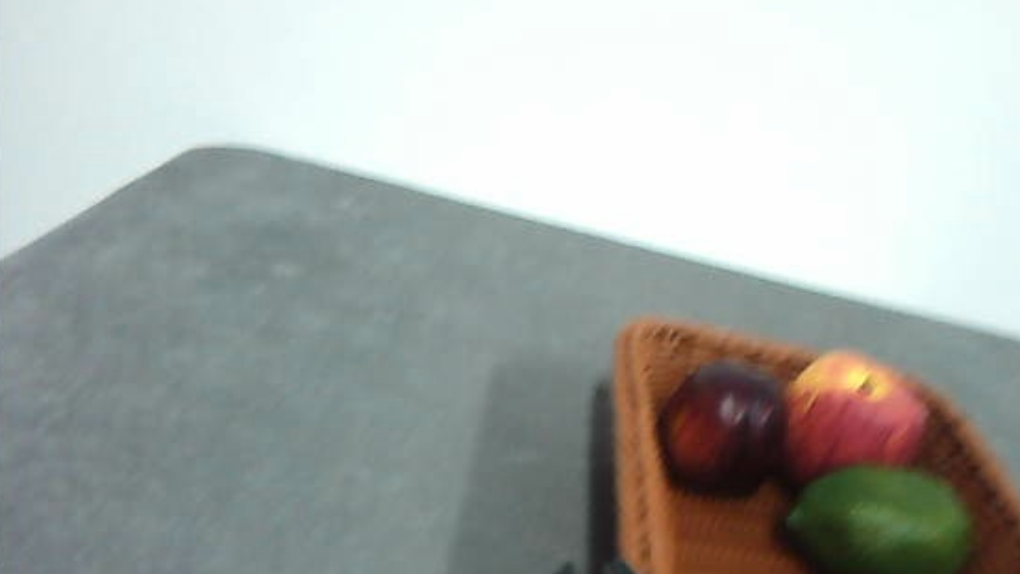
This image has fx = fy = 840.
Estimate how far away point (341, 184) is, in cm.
69.1
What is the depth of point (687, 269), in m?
0.730
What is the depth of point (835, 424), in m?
0.406
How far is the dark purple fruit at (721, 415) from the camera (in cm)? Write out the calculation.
Real span ≈ 6.6 cm
Edges: (721, 361), (721, 495)
Span in the image = 495 - 361 = 134 px
Distance = focal length * real span / span in the image = 840 * 6.6 / 134 = 41.4 cm
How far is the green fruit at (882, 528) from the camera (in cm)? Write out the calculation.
Real span ≈ 8.0 cm
Edges: (785, 519), (972, 538)
Span in the image = sqrt((972 - 785)^2 + (538 - 519)^2) = 188 px
Distance = focal length * real span / span in the image = 840 * 8.0 / 188 = 35.7 cm
